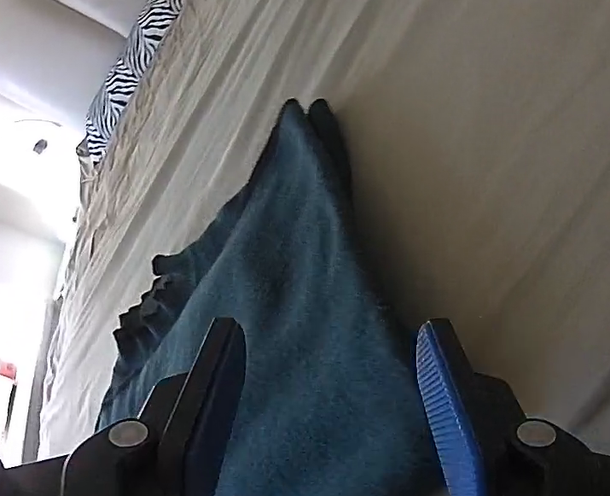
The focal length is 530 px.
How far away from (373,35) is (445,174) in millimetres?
141

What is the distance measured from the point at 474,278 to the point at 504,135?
59mm

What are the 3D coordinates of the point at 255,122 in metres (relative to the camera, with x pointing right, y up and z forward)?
(-0.043, 0.108, 0.446)

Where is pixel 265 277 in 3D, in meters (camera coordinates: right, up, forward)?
(-0.022, -0.016, 0.299)

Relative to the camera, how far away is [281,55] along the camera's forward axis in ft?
1.45

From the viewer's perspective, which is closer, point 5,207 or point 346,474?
point 346,474

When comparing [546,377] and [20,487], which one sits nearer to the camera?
[20,487]

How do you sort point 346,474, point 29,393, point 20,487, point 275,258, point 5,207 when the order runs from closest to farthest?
point 20,487, point 346,474, point 275,258, point 29,393, point 5,207

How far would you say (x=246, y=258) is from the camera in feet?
1.05

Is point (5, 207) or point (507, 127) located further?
point (5, 207)

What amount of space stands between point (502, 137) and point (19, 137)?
2244mm

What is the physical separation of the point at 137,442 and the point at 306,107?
12.33 inches

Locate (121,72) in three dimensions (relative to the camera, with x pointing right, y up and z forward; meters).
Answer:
(-0.580, 0.534, 1.518)

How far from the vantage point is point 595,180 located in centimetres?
15.4

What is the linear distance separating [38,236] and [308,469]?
248.1 cm

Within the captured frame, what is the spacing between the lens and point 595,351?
5.42 inches

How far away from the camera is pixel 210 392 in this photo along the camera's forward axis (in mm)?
94

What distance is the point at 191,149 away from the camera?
1.977 ft

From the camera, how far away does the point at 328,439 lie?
21.1cm

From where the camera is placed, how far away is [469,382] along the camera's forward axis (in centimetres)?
9.5

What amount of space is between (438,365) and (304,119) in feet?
0.79

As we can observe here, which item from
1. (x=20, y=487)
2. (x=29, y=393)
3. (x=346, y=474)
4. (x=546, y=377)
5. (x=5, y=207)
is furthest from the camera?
(x=5, y=207)

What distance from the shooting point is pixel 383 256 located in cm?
24.2
